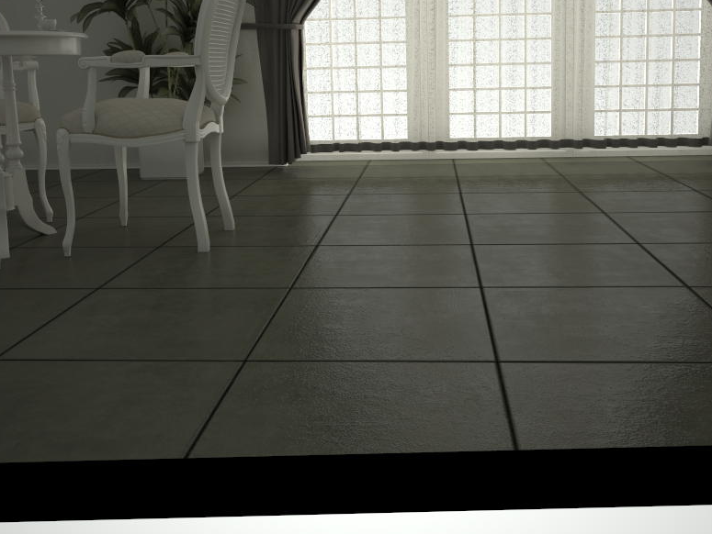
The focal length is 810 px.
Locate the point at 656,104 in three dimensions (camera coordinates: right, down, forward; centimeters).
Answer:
(193, -104, 509)

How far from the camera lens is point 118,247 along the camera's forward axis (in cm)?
318

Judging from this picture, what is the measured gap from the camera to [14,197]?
327 cm

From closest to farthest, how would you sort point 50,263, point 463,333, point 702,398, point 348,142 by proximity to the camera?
point 702,398, point 463,333, point 50,263, point 348,142

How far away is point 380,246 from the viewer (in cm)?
307

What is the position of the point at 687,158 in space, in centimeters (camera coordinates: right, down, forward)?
(223, -73, 536)

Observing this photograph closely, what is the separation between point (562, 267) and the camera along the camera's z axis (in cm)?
270

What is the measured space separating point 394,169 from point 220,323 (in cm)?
314

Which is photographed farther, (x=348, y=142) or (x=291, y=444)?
(x=348, y=142)

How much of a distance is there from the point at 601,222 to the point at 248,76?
2.89 metres

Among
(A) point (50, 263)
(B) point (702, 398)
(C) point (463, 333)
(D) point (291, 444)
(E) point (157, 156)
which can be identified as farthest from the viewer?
(E) point (157, 156)

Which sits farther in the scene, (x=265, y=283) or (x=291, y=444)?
(x=265, y=283)

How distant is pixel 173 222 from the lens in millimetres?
3644

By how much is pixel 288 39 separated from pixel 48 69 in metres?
1.78

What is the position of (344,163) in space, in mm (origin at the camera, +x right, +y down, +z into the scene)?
(-83, -710, 5556)

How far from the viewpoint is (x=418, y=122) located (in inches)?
209

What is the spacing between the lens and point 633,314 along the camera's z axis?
2.20 m

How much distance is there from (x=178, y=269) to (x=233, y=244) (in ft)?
1.28

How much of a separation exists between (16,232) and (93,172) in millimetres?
1981

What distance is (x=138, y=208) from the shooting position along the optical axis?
4.02m

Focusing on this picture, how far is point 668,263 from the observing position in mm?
2702

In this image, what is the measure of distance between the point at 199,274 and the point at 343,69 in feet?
9.53

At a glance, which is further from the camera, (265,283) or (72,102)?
(72,102)
